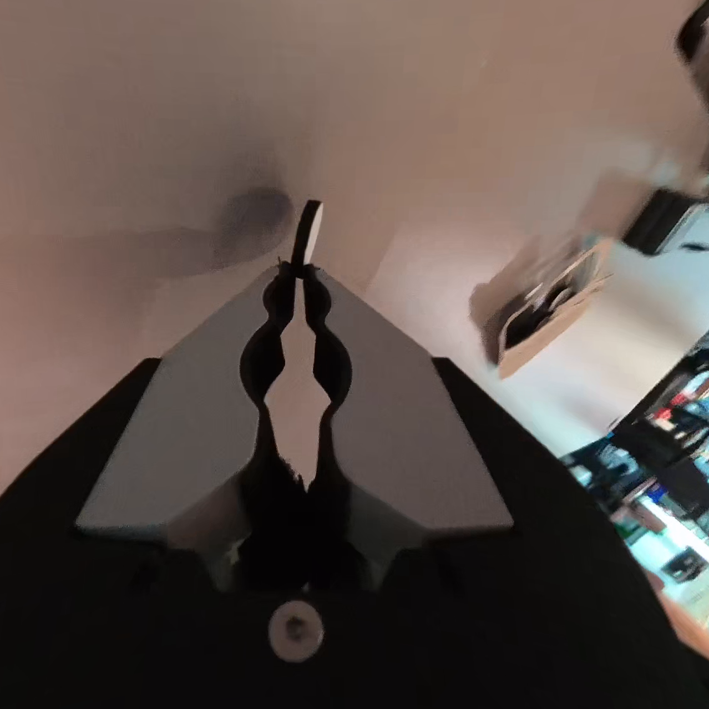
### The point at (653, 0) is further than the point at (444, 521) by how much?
My estimate is 0.177 m.

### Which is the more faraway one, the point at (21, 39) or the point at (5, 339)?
The point at (5, 339) is the more distant one.

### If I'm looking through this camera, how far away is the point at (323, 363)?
About 0.108 m from the camera.

